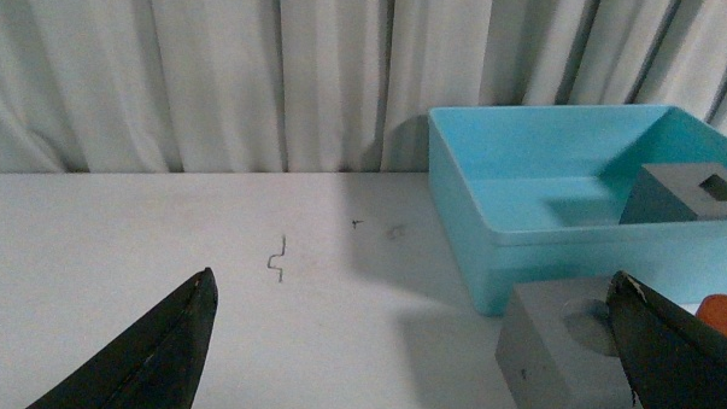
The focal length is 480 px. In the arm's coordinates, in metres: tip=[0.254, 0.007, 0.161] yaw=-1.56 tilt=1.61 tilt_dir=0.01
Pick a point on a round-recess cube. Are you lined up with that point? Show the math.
Round-recess cube: pixel (570, 372)
Where the gripper would land if lowered straight down: below the picture
Offset right in the picture: about 0.124 m
Offset up in the picture: about 0.115 m
Picture right, in the arm's axes = (cos(yaw), sin(yaw)) = (cos(-1.56), sin(-1.56)) = (0.011, -1.000)
Picture up, in the arm's axes = (-sin(yaw), cos(yaw)) = (1.000, 0.011)
Move = offset right * picture right + offset up * picture up = 0.124 * (0.011, -1.000) + 0.115 * (1.000, 0.011) = (0.116, -0.123) m
Target = tip + move = (0.254, 0.007) + (0.116, -0.123) = (0.370, -0.116) m
Distance to move = sqrt(0.116^2 + (-0.123)^2) = 0.169 m
Lined up (within 0.02 m)? 0.169 >= 0.02, so no
